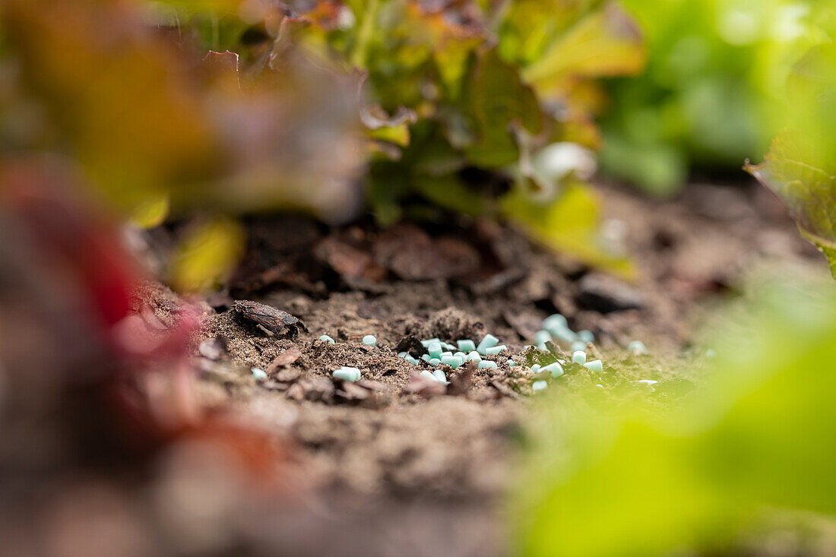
Tip to tip, the wood chip seen at (269, 318) measures about 1.6 centimetres.
From the viewpoint of this photo, the wood chip seen at (269, 318) is 20.1 centimetres away.
The estimated depth of the green leaf seen at (568, 226) from the camera is 26.8 centimetres.
